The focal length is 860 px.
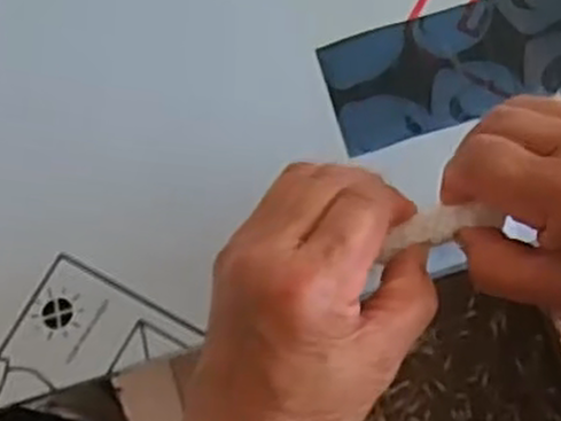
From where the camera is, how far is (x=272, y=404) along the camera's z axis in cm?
30.4

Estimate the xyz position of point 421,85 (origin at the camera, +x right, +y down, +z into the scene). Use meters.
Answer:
(0.070, -0.062, 0.424)

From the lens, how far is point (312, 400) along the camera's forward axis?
305 mm

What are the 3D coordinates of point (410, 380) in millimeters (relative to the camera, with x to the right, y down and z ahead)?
(125, 161, 836)

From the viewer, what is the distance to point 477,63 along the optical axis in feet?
1.38

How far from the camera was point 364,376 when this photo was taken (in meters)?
0.31

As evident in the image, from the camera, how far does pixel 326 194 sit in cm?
32.2

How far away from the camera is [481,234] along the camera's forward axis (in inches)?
12.96

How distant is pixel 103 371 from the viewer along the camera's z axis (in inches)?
17.28

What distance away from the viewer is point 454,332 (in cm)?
82.9

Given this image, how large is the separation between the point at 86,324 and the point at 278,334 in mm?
171

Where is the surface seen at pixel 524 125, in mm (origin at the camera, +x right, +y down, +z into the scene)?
(88, -30, 305)

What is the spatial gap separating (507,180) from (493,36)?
0.494ft

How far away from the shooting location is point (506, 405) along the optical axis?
2.649ft
